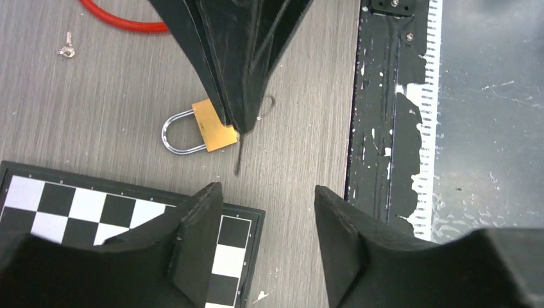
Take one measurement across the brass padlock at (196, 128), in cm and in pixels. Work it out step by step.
True size ≈ 5.4 cm
Edges: (190, 110), (203, 149)
Size in the image = sqrt((203 - 190)^2 + (149 - 110)^2) = 41 px
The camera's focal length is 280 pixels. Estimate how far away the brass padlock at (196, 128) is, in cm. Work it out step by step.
Depth = focal length * true size / size in the image = 280 * 5.4 / 41 = 36.9 cm
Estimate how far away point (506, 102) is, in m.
0.422
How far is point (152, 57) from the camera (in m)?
0.370
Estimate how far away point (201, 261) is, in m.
0.109
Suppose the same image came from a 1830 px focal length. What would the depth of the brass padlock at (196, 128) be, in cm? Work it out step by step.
Depth = focal length * true size / size in the image = 1830 * 5.4 / 41 = 241.0 cm
